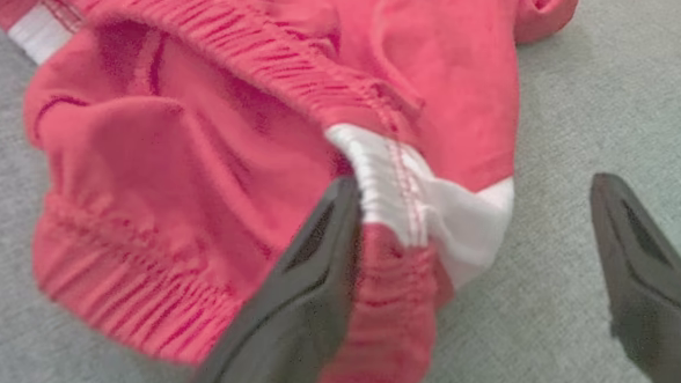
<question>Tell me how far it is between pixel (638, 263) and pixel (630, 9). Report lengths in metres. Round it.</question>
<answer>Close to 0.32 metres.</answer>
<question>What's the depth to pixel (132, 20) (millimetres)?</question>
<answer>Roughly 135 millimetres from the viewpoint.</answer>
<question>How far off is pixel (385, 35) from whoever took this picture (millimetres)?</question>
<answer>I'd estimate 164 millimetres.</answer>
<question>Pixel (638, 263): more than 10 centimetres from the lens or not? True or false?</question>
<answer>False</answer>
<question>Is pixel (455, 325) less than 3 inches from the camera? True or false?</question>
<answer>False</answer>
